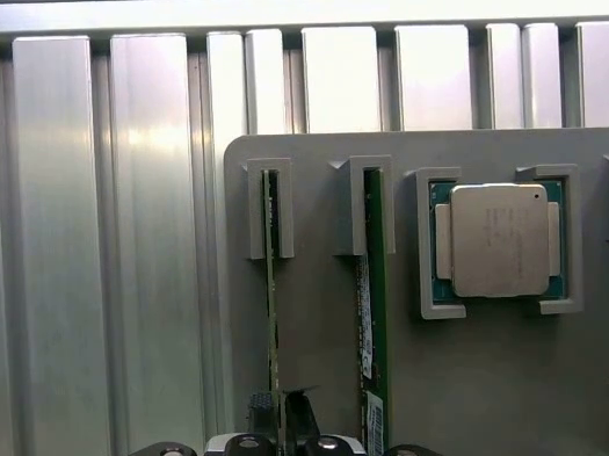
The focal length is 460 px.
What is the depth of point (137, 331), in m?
0.189
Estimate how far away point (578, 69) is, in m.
0.196
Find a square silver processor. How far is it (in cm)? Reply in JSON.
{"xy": [498, 241], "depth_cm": 17.2}
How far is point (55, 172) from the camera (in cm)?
18.7
